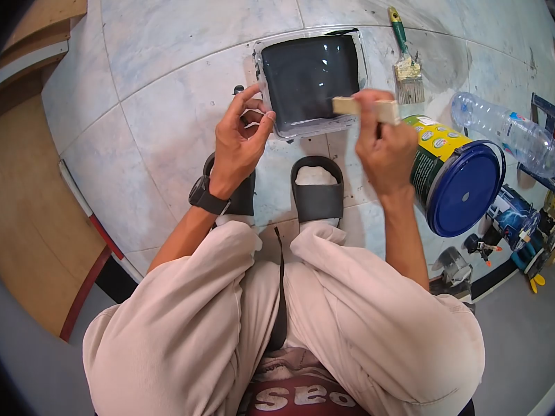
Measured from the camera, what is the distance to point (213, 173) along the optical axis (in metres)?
0.30

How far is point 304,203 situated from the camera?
432 mm

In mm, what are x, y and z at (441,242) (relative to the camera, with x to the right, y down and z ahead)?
(578, 126, 590)

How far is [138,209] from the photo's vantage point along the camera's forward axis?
47.9 cm

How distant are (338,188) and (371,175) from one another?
182 millimetres

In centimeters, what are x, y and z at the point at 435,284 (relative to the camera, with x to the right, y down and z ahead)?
(68.2, 34.0, 70.2)

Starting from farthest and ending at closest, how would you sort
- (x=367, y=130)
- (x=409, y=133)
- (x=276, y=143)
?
(x=276, y=143)
(x=367, y=130)
(x=409, y=133)

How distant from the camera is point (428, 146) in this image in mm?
276

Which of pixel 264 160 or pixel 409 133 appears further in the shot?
pixel 264 160

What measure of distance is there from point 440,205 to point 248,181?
334mm

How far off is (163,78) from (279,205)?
0.37 metres

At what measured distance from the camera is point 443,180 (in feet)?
0.77

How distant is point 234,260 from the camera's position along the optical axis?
0.28 metres

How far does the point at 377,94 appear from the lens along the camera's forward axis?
0.18 metres

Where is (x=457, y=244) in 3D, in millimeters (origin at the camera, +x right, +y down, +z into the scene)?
(694, 145, 607)

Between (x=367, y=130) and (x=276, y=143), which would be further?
(x=276, y=143)

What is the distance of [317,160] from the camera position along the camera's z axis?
1.347 feet

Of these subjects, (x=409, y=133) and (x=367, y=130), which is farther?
(x=367, y=130)

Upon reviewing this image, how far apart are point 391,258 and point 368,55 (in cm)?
36.4

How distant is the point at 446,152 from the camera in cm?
24.1

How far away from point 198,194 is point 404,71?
0.42 m

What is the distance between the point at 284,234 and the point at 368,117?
1.254ft

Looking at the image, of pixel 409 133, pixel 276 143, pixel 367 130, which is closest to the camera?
pixel 409 133
